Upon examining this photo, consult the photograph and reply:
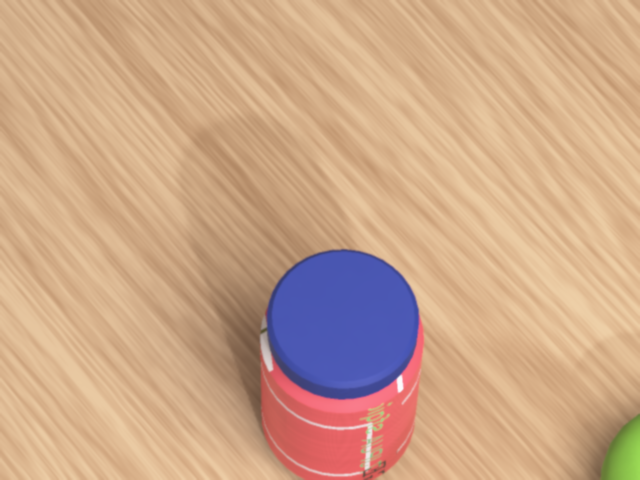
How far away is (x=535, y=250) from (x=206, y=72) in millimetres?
164

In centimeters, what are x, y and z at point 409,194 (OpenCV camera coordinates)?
(3.8, -1.9, 120.2)

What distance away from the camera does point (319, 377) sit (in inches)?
41.40

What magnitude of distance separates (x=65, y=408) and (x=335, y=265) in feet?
0.497

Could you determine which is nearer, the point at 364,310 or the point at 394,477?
the point at 364,310

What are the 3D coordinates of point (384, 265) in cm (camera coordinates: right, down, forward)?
(2.4, 1.0, 107.2)

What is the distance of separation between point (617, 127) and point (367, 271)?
0.193m

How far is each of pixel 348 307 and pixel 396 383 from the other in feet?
0.114

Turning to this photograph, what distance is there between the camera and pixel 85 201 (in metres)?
1.198

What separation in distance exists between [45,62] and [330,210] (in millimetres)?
143

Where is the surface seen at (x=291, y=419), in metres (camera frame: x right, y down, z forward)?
(-0.011, 0.069, 1.090)

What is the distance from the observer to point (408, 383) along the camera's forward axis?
1.074 meters

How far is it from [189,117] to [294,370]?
19.7 cm

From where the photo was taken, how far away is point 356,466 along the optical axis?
111.9cm

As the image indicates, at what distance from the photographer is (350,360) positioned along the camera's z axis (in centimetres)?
105.5

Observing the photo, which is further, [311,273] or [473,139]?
[473,139]

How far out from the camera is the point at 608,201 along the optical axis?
1202 millimetres

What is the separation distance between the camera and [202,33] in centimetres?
123.5

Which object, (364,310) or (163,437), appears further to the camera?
(163,437)

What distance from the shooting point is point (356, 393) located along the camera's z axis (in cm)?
105.7

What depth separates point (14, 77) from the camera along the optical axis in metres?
1.224
